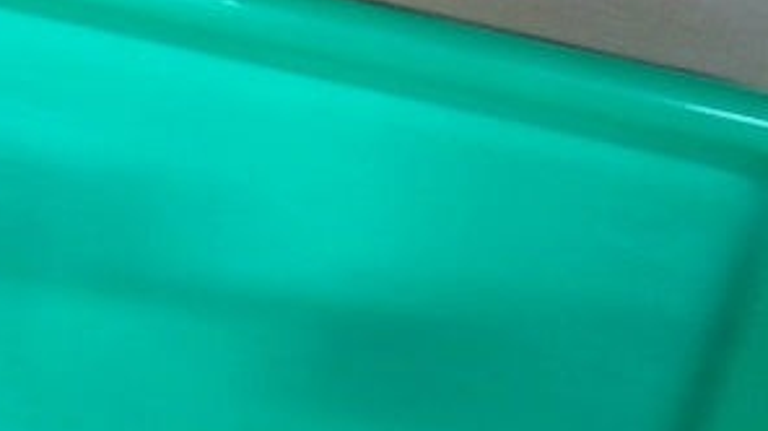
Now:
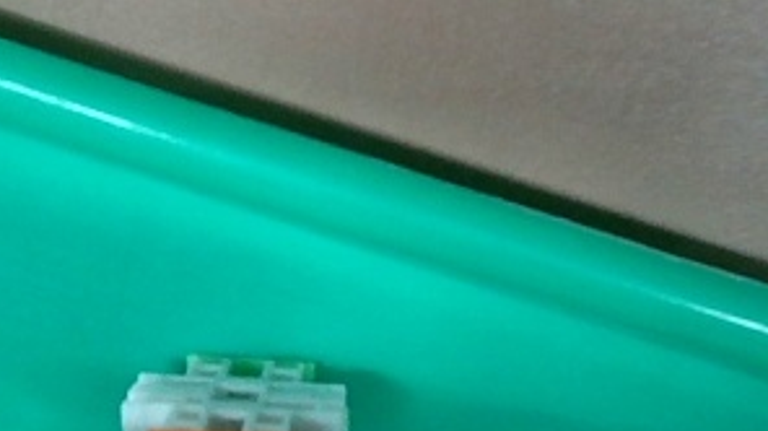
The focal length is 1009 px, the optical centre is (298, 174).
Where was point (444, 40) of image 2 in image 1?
out of view
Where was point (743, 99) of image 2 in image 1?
out of view
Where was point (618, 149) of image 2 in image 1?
out of view
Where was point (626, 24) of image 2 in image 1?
out of view
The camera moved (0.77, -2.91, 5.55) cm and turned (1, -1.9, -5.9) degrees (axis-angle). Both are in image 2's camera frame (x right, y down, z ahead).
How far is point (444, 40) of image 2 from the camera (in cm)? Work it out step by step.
Match in image 1: out of view, so can't triangulate
Depth: about 16.9 cm
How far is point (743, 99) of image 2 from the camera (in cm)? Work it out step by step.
Match in image 1: out of view, so can't triangulate
Depth: about 16.8 cm
